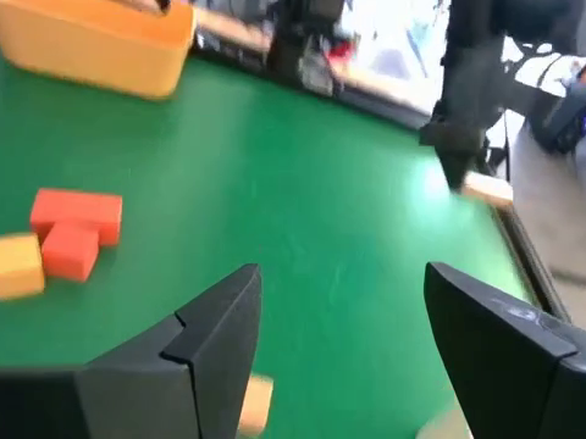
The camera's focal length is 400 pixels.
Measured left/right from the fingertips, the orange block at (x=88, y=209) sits 0.191 m to the left.
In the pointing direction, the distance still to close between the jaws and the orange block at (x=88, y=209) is 0.198 m.
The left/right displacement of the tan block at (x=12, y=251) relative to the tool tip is 0.217 m to the left.
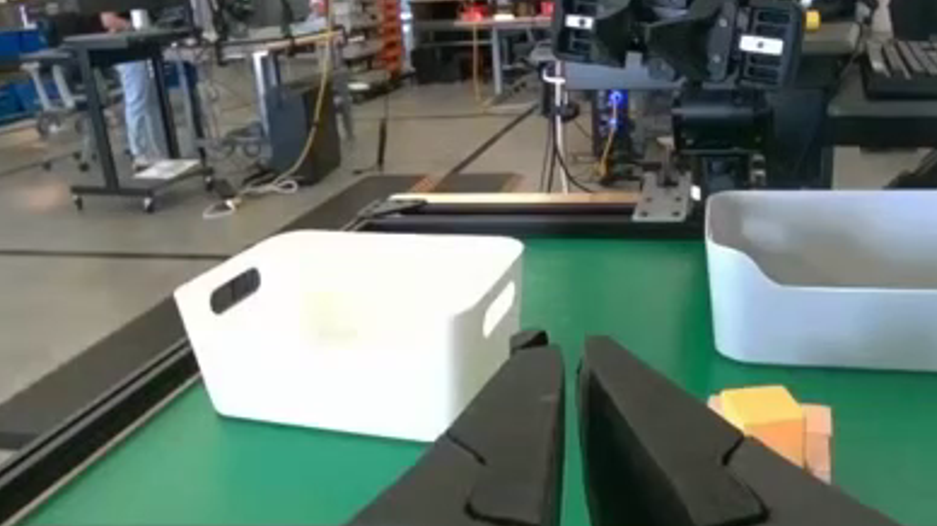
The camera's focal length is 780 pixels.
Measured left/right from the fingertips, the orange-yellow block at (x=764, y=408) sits 0.116 m to the right.
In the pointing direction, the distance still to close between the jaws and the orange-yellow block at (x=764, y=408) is 0.227 m.
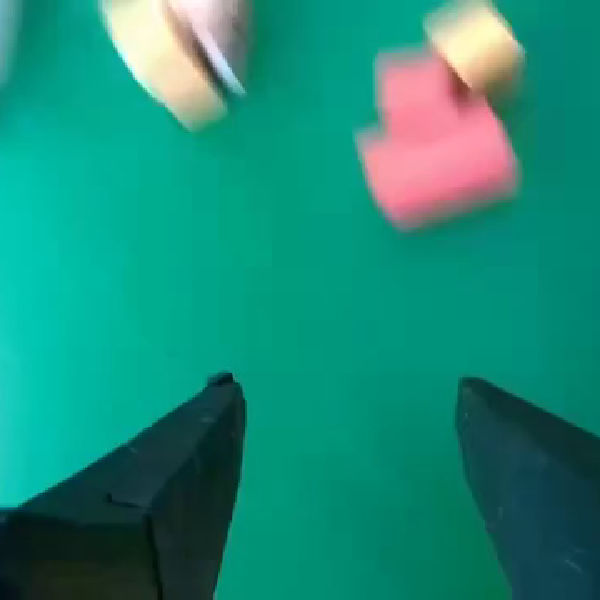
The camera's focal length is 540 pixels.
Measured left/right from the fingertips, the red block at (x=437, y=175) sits 0.055 m to the right.
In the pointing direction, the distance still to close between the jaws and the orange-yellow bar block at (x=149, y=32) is 0.266 m.
